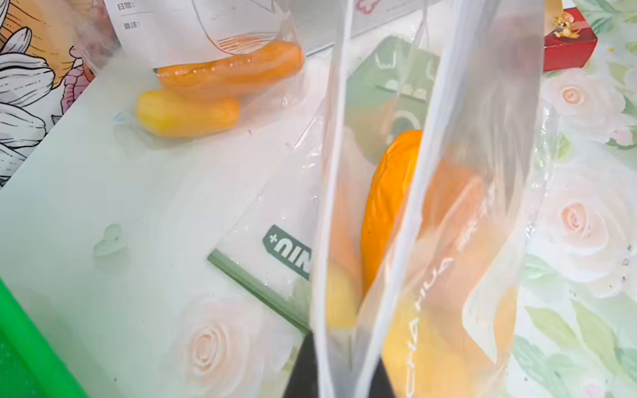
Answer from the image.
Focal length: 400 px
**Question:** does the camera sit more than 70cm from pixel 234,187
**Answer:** No

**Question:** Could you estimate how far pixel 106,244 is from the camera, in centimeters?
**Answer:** 46cm

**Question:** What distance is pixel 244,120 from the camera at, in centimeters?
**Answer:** 50cm

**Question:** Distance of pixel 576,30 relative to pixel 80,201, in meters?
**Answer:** 0.61m

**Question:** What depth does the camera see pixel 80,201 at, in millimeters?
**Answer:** 485mm

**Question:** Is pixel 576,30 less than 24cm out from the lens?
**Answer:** No

